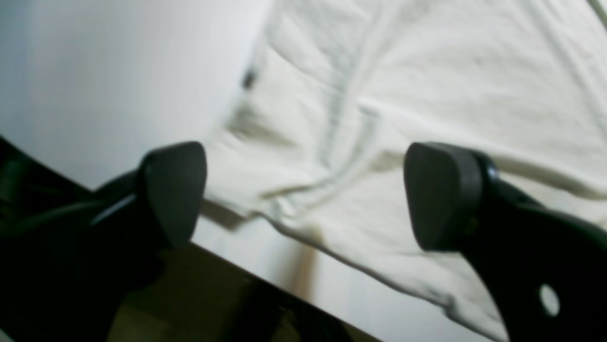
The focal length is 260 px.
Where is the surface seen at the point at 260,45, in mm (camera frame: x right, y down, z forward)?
(-34, -91, 182)

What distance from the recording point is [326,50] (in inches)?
7.63

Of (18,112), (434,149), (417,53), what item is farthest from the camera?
(417,53)

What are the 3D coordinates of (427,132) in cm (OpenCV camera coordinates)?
(9.9, -3.5, 21.5)

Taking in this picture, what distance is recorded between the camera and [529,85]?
0.241 metres

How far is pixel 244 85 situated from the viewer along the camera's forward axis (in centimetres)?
18.0

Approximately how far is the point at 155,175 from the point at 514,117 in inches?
11.43

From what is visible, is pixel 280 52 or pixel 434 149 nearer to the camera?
pixel 434 149

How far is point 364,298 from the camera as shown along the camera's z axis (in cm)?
19.9

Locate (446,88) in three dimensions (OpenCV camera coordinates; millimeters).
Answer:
(118, -73, 221)

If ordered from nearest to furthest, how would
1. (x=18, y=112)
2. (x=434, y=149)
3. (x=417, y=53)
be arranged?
(x=434, y=149) → (x=18, y=112) → (x=417, y=53)

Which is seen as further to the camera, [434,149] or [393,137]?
[393,137]

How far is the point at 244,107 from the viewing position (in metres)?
0.181

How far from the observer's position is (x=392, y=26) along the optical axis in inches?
8.15

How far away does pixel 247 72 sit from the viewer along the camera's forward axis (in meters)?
0.181

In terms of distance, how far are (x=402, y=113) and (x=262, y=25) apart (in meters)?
0.125

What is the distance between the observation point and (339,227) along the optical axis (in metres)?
0.195

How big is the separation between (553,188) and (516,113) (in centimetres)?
8.3

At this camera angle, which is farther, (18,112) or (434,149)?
(18,112)

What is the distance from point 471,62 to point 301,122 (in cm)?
16.5

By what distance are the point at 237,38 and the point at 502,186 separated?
0.179 meters

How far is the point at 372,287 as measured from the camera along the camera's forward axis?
0.200m
